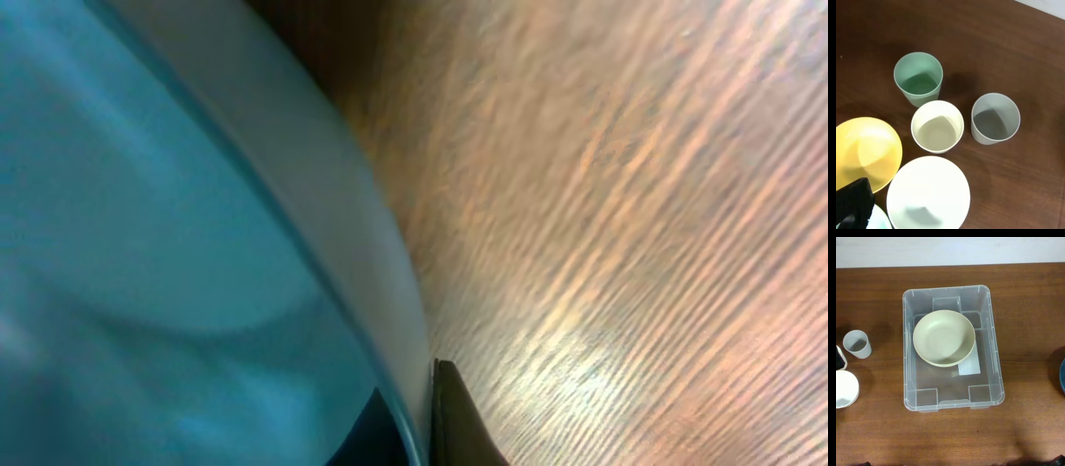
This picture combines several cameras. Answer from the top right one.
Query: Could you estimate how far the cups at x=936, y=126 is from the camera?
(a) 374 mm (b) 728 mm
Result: a
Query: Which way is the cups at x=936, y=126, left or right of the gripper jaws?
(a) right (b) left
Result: b
